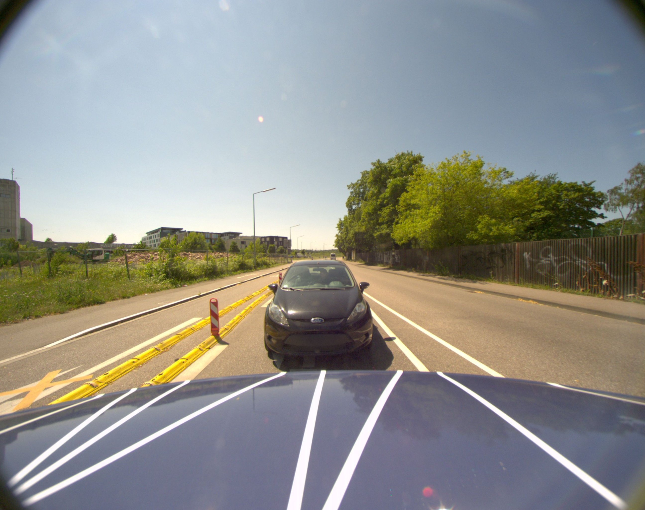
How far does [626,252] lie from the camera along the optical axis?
23.6 ft

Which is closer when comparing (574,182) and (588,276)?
(588,276)

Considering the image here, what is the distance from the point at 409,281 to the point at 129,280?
16.5 m

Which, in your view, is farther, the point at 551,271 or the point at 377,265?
the point at 377,265

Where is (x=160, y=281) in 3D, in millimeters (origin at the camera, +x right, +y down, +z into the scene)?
(-8164, 1187, 11350)

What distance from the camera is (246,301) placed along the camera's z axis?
324 inches

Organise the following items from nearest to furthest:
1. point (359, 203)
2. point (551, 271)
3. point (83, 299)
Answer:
point (83, 299), point (551, 271), point (359, 203)

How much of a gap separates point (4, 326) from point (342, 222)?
2388 inches

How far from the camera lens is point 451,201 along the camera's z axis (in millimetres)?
14125

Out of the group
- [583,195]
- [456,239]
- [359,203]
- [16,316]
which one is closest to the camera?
[16,316]

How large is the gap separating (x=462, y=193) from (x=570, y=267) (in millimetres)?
9490

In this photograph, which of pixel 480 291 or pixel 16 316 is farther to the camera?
pixel 480 291

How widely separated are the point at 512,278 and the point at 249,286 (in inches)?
547

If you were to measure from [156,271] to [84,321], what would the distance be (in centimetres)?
630

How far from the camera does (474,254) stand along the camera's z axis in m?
13.6

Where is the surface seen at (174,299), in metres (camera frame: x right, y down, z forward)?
(-5.85, 1.65, 8.86)

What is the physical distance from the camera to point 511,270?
36.6ft

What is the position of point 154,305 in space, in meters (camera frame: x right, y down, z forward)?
(-5.87, 1.67, 7.87)

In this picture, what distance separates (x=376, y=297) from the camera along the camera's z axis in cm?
890

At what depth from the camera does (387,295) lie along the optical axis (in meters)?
9.55

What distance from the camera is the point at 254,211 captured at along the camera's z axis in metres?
24.3

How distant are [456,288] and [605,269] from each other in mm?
4879

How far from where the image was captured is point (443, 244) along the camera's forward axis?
1619cm
